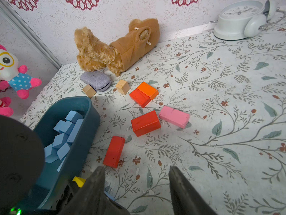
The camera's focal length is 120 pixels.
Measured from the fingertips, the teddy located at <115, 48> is 0.36 m away.
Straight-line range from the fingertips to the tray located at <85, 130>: 0.22 m.
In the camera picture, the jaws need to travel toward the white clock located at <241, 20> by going up.
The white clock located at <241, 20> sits 0.32 m from the camera.
